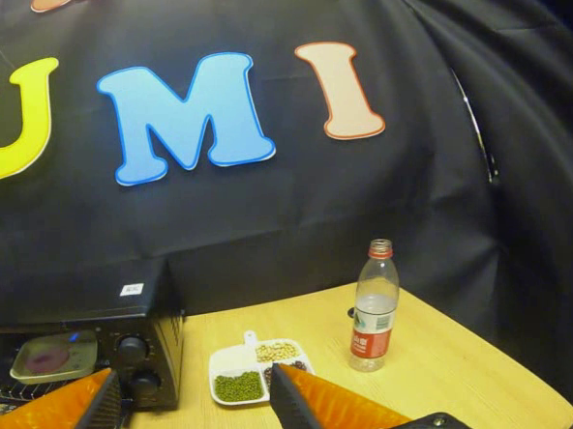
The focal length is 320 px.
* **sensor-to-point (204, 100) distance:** 58.6 centimeters
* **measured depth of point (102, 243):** 54.6 centimeters
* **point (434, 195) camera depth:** 78.7 centimeters
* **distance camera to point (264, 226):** 65.1 centimeters
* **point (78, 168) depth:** 51.5 centimeters
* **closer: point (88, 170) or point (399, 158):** Point (88, 170)
